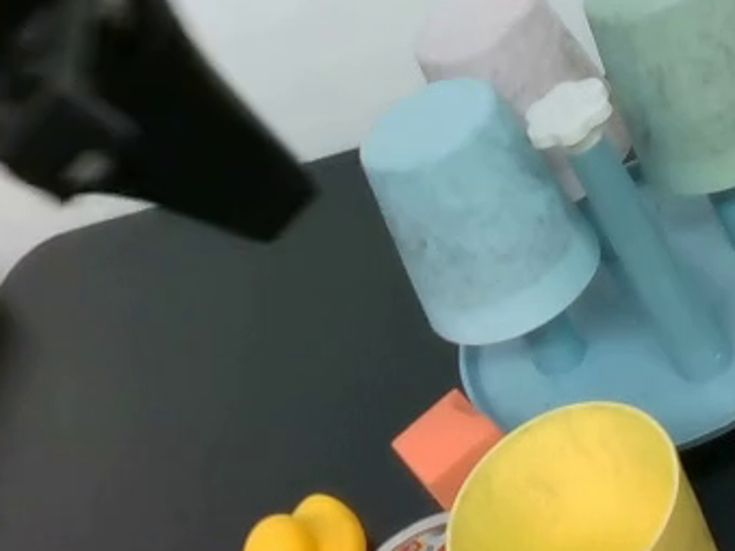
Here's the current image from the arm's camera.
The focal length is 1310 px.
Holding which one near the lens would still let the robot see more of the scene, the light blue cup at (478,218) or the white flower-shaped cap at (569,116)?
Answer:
the white flower-shaped cap
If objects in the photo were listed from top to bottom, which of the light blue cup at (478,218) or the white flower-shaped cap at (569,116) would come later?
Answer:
the light blue cup
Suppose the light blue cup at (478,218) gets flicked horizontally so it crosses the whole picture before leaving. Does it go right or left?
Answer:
left
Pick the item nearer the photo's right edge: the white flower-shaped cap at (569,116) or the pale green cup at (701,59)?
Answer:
the pale green cup
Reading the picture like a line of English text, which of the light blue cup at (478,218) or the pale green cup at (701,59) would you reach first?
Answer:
the light blue cup
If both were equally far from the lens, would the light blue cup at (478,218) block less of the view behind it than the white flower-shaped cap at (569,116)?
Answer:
no
